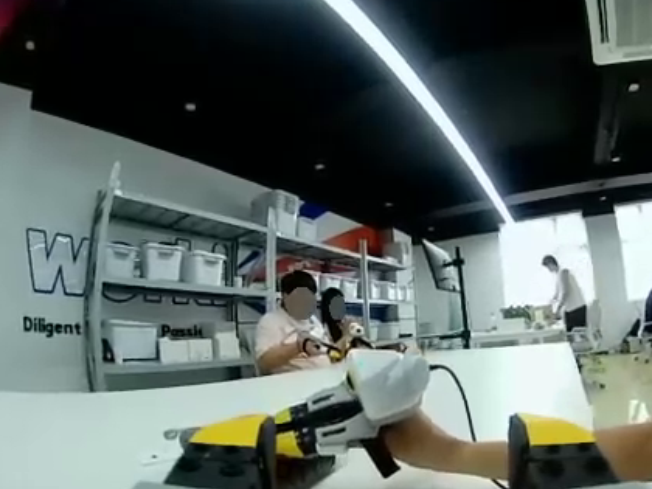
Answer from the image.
Could you estimate how far the surface at [568, 55] is from the camera, in metres? Return JSON. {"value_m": 2.00}
If I drew a straight line from the surface at [280, 56] to the surface at [233, 340], how long would it be, in metres? Return JSON. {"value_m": 2.42}
How far does the camera sit from the surface at [523, 177], in metres? Return JSON. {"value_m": 4.62}
I want to know how far the surface at [280, 56] is from the camera. Use metres. Return JSON. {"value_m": 2.39}
Pick the farther one: the surface at [233, 340] or the surface at [263, 199]. Return JSON. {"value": "surface at [263, 199]"}
